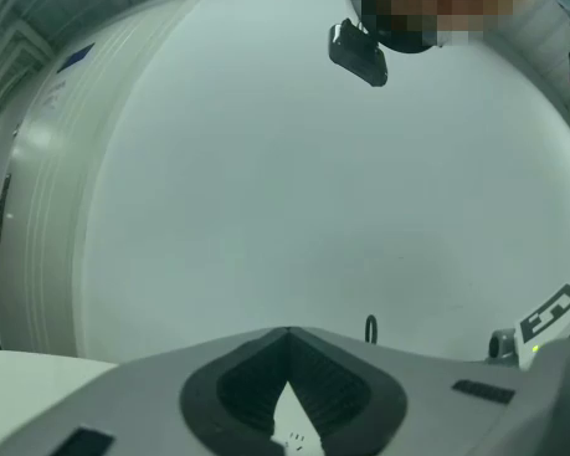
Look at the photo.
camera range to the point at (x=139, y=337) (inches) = 12
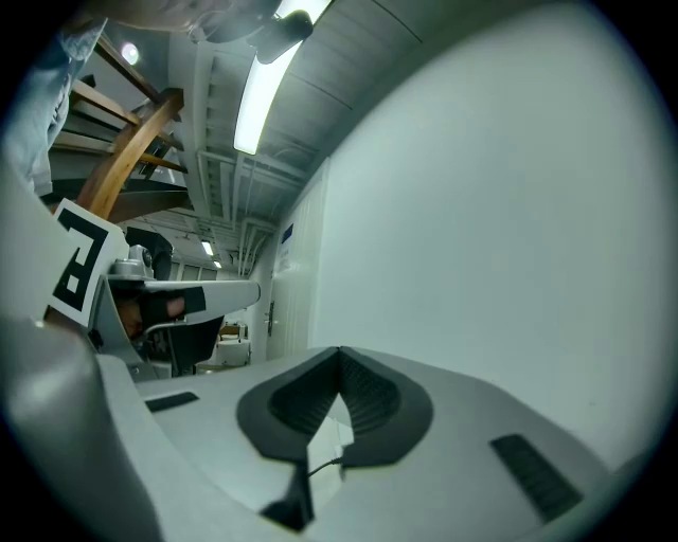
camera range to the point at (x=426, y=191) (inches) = 14
